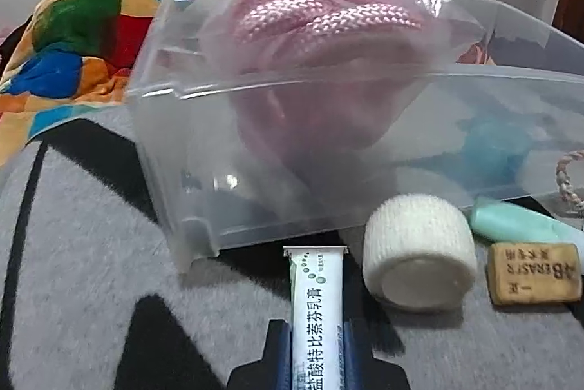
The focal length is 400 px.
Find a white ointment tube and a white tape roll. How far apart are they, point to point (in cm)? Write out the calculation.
White ointment tube: pixel (317, 323), depth ≈ 11.1 cm
White tape roll: pixel (417, 251), depth ≈ 11.7 cm
Offset in the image plane ≈ 3.6 cm
Depth offset = 11.7 - 11.1 = 0.6 cm
Distance = √(offset in the image plane² + depth offset²) = √(3.6² + 0.6²) = 3.6 cm
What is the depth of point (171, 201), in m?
0.127
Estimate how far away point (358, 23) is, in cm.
9.9
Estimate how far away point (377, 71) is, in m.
0.115
